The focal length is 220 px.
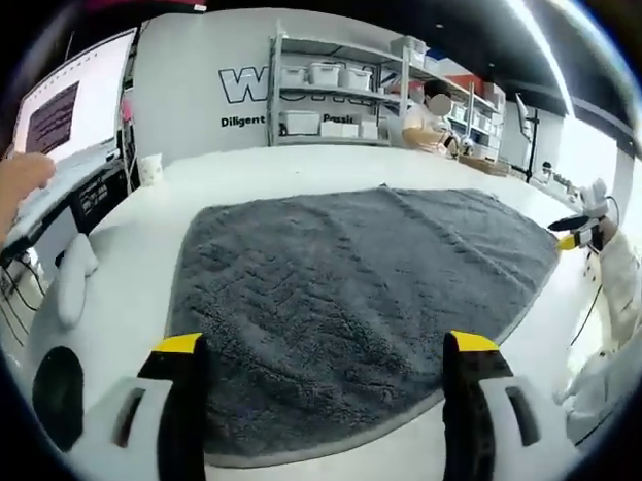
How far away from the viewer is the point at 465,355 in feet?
0.229

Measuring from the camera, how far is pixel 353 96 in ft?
8.015

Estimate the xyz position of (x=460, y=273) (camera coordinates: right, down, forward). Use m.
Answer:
(0.148, 0.035, 0.196)

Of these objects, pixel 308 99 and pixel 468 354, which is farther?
pixel 308 99

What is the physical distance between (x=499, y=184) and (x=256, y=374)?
42.94 inches

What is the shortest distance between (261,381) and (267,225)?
0.193 meters

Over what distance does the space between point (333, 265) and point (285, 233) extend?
0.077 m

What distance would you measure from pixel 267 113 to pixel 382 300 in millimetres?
2741

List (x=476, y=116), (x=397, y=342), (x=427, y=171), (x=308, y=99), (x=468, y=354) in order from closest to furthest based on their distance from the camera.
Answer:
(x=468, y=354), (x=397, y=342), (x=427, y=171), (x=308, y=99), (x=476, y=116)

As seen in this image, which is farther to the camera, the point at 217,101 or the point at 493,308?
the point at 217,101

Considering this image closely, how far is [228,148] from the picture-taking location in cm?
232.1

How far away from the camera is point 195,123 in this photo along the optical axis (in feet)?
6.503

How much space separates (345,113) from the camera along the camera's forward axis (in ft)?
8.597

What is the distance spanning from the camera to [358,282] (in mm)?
185

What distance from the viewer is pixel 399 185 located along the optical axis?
1.513 ft

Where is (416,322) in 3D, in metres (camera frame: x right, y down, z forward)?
(0.073, 0.063, 0.146)

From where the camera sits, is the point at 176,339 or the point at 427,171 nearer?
the point at 176,339

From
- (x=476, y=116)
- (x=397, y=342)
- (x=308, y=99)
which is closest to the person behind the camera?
(x=397, y=342)

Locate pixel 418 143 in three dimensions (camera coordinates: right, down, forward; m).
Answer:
(0.688, -0.684, 1.315)

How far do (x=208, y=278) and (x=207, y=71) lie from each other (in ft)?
9.240

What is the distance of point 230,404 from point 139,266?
19.8cm

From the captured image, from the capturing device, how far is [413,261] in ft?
0.702

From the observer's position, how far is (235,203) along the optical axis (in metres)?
0.342
